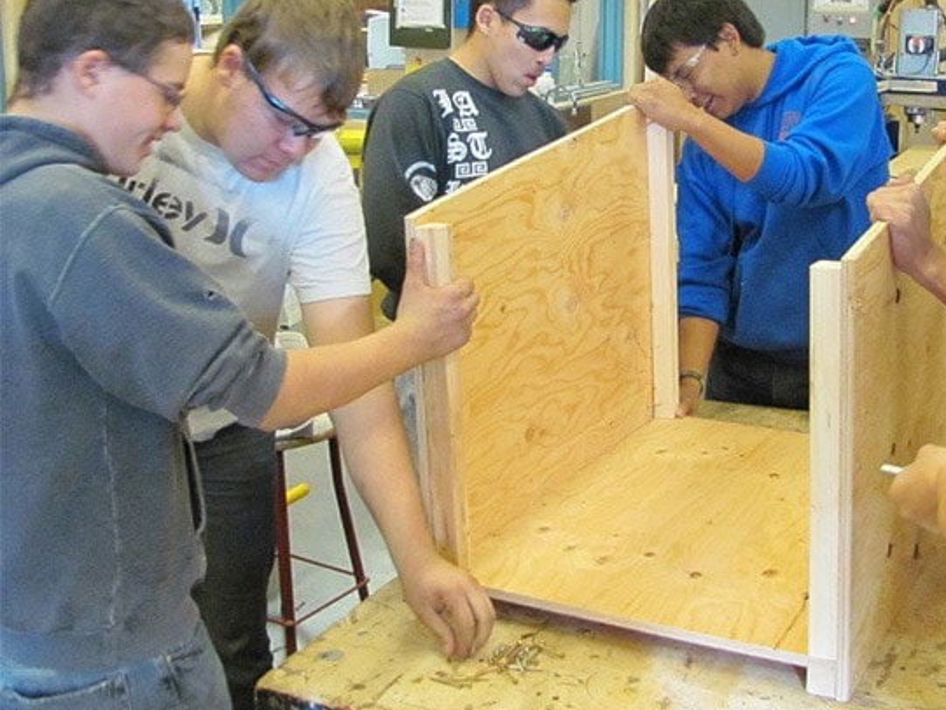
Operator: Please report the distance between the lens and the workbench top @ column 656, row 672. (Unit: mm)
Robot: 2005 mm
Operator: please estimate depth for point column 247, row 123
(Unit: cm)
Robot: 217.7 cm
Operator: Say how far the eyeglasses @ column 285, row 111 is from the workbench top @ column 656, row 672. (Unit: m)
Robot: 0.769 m
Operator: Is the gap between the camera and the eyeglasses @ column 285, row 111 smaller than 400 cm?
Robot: yes
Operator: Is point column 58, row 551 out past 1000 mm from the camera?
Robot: yes
